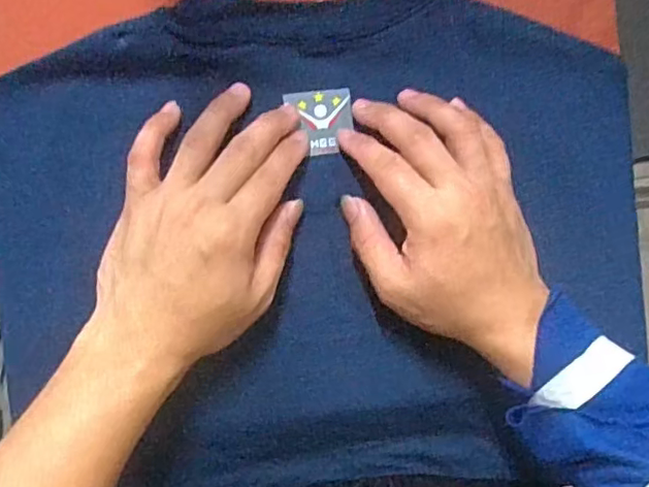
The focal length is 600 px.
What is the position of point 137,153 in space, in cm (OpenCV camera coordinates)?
(-10.5, -5.1, 33.9)

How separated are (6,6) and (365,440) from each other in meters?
0.340

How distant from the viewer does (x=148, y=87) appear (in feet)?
1.158

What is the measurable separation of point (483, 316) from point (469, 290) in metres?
0.016

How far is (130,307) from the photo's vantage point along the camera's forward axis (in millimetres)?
315

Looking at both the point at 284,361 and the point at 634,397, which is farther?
the point at 284,361

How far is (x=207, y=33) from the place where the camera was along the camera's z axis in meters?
0.353

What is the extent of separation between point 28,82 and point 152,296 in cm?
13.8

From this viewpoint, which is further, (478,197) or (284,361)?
(284,361)

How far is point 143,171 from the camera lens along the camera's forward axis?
33.5 cm

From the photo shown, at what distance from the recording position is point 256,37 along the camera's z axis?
0.362 meters

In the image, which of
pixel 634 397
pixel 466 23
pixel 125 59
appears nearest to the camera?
pixel 634 397

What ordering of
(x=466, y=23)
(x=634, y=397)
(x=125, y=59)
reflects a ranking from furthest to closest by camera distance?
(x=466, y=23) > (x=125, y=59) > (x=634, y=397)

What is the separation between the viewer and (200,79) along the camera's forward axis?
0.360 m

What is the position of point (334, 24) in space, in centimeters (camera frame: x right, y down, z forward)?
(0.6, -13.5, 37.1)

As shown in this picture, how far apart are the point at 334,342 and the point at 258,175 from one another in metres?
0.116

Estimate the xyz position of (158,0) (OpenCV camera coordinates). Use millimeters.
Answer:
(-102, -149, 369)

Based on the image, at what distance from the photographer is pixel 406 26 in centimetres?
37.6

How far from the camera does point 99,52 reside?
339 millimetres

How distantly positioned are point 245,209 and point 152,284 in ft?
0.203

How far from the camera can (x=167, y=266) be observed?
0.311 m

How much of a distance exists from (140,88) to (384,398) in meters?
0.239

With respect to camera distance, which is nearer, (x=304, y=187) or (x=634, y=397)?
(x=634, y=397)
